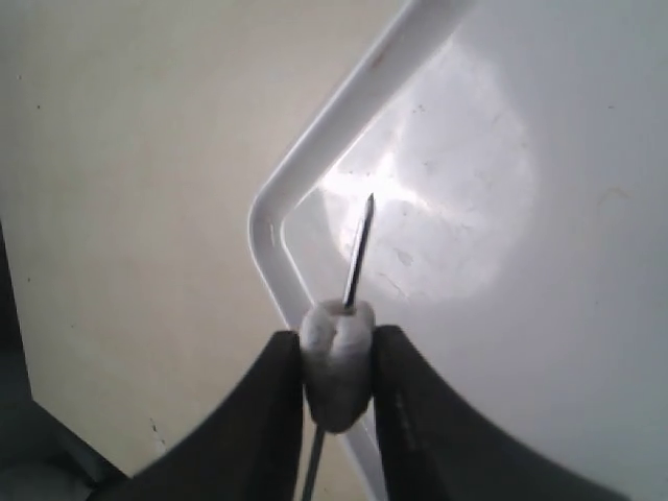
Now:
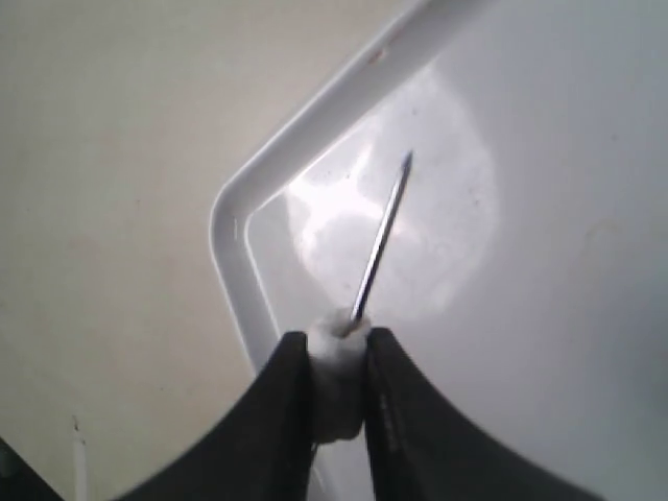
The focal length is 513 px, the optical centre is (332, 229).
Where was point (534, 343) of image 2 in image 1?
[561, 310]
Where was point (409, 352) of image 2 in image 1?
[446, 330]
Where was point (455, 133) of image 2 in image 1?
[462, 121]
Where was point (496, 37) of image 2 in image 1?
[489, 26]
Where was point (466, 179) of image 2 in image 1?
[478, 163]
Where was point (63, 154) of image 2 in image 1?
[108, 183]
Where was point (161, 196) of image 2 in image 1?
[202, 211]
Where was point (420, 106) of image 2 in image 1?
[426, 100]
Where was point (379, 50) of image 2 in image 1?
[381, 52]
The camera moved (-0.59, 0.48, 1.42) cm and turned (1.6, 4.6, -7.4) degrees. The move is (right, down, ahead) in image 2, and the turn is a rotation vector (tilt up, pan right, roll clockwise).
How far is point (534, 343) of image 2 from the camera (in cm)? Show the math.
Match in image 1: (561, 310)
Lens distortion: small
Without the rotation = (561, 310) rotated by (-1.6, -4.6, 7.4) degrees = (502, 348)
Shift in x = 502 - 534 = -32 px
Pixels from centre = 502 - 332 = 170 px
Depth = (focal length * move right - pixels from centre * move ahead) / shift = (513 * (-0.59) - 170 * 1.42) / (-32) = (-302.67 - 241.4) / (-32) = -544.07 / (-32) = 17.0 cm
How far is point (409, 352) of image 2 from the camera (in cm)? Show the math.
Match in image 1: (446, 330)
Lens distortion: small
Without the rotation = (446, 330) rotated by (-1.6, -4.6, 7.4) degrees = (389, 355)
Shift in x = 389 - 409 = -20 px
Pixels from centre = 389 - 332 = 57 px
Depth = (focal length * move right - pixels from centre * move ahead) / shift = (513 * (-0.59) - 57 * 1.42) / (-20) = (-302.67 - 80.94) / (-20) = -383.61 / (-20) = 19.2 cm
